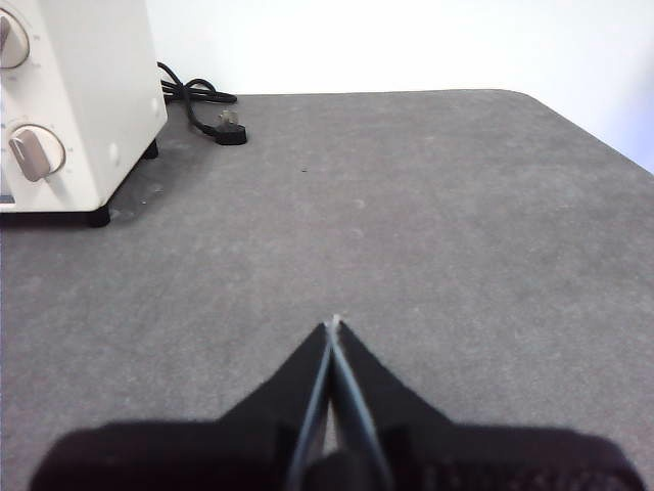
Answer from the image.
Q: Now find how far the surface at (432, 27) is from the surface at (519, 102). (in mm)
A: Around 178 mm.
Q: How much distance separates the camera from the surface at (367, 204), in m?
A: It's about 0.443 m away.
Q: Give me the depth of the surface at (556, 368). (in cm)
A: The depth is 27.8 cm.
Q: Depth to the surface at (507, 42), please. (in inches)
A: About 28.2 in from the camera.
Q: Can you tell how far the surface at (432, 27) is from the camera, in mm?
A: Roughly 698 mm from the viewpoint.
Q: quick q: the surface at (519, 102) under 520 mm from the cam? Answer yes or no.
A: no
